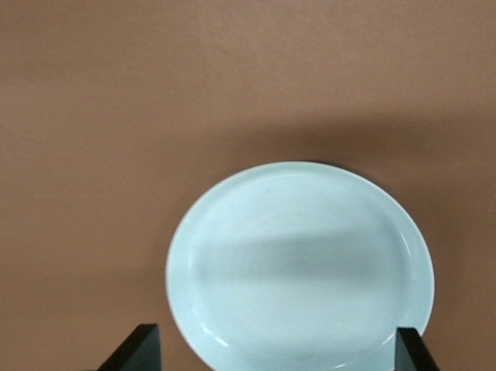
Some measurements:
Report the depth value at the pale blue plate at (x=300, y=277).
A. 600 mm
B. 290 mm
B.
How much lateral travel brings the tool tip in line with the pale blue plate?
7 mm to the right.
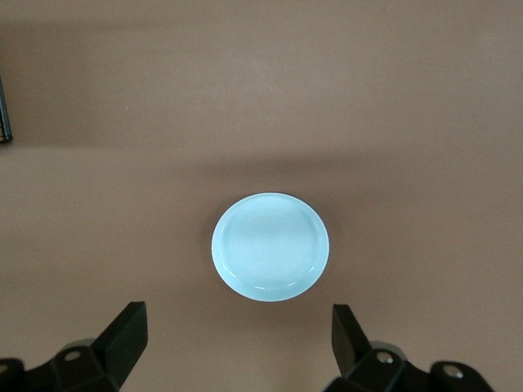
Report the depth value at the plate at (x=270, y=246).
A. 513 mm
B. 965 mm
A.
How much lateral travel brings the tool tip in line with the plate at (x=270, y=246)?
A. 26 mm to the left
B. 26 mm to the right
B.
